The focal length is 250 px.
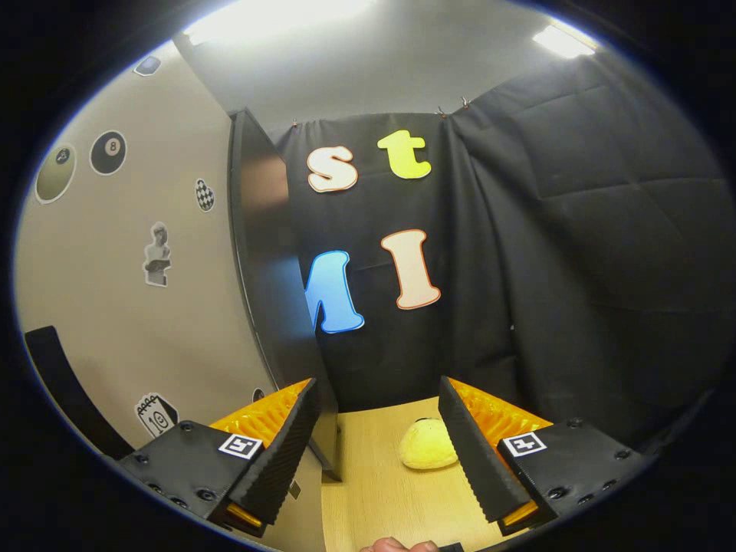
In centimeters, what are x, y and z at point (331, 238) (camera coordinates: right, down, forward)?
(-12.9, -14.9, 84.9)

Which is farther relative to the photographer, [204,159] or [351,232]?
[351,232]

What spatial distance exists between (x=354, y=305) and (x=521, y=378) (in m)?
0.66

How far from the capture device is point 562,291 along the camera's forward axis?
0.53m

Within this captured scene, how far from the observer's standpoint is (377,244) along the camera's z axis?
859 mm

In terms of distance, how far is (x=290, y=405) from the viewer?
109 mm

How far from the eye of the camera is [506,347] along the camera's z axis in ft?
2.39

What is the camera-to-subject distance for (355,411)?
0.78 meters

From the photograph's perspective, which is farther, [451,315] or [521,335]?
[451,315]

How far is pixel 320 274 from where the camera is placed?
32.12 inches

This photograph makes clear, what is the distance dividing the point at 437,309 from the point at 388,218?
1.360 feet

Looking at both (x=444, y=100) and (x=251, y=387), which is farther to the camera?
(x=444, y=100)

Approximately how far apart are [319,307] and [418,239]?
44.4cm

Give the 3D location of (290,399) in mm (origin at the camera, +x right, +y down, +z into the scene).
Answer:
(-44, 78, 117)

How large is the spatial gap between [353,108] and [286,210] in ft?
2.75

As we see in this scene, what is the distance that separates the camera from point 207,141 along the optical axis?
232mm

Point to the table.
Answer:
(383, 491)

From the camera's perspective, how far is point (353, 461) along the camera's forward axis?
469 mm
